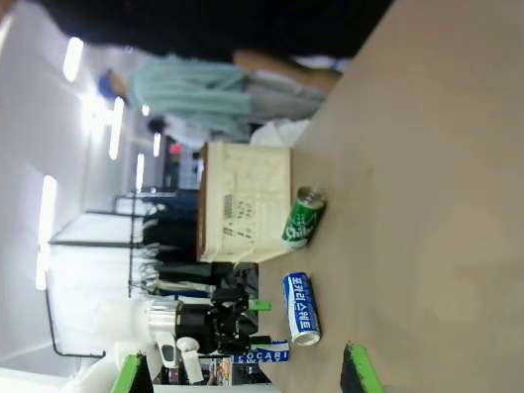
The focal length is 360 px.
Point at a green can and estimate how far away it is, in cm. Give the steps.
Position in the image: (303, 219)
Edges: (290, 213), (317, 223)
Size in pixels = √((317 − 290)² + (223 − 213)²) = 29 px
True size ≈ 5.3 cm
Distance from the camera = focal length × true size / size in pixels = 360 × 5.3 / 29 = 65.8 cm
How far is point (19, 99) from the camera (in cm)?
246.4
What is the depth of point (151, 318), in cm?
66.9
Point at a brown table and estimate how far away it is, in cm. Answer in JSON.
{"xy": [431, 198], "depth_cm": 32.3}
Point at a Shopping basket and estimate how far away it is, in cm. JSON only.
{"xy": [249, 213], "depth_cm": 81.3}
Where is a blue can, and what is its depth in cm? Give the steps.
Position in the image: (303, 310)
Edges: (295, 273), (307, 344)
Size in pixels = √((307 − 295)² + (344 − 273)²) = 72 px
True size ≈ 13.4 cm
Distance from the camera = focal length × true size / size in pixels = 360 × 13.4 / 72 = 67.0 cm
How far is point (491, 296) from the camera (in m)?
0.235
